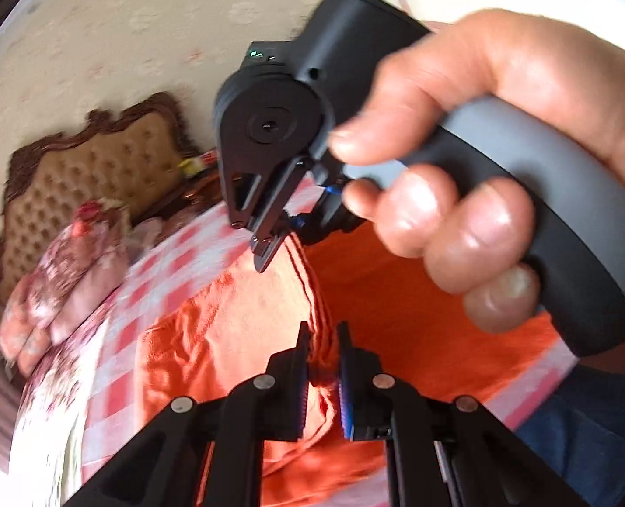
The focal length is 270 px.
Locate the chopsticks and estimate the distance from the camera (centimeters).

No chopsticks in view, so I can't say.

Please tell me the depth of the red-and-white checked bed cover near (152, 274) as seen from the camera. Tell me briefly.

Estimated at 44.5 cm.

